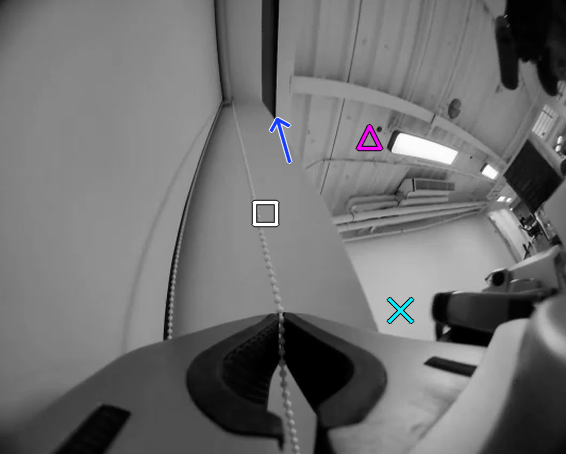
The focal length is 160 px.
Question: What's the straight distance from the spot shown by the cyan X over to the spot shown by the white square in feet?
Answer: around 8.1 ft

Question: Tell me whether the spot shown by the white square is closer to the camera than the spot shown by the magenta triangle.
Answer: yes

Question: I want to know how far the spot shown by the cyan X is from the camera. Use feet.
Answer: around 5.6 ft

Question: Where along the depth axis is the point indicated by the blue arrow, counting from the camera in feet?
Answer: around 3.3 ft

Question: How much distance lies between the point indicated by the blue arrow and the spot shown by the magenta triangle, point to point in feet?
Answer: around 3.5 ft

